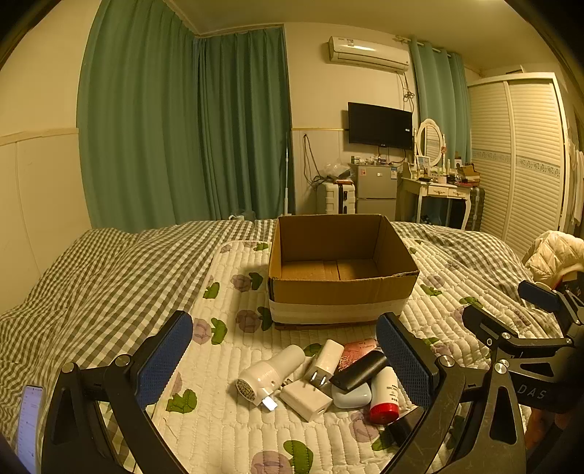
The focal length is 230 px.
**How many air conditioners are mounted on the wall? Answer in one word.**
One

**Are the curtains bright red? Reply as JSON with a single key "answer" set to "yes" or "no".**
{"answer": "no"}

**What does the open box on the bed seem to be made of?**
It seems to be made of cardboard.

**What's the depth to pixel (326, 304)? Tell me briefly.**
Depth: 300 millimetres.

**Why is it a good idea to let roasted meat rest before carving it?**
Resting helps the meat hold on to its juices, so it stays moist when it is cut.

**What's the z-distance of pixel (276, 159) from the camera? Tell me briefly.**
Maybe 2164 millimetres.

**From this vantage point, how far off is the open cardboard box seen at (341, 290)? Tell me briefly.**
Maybe 286 millimetres.

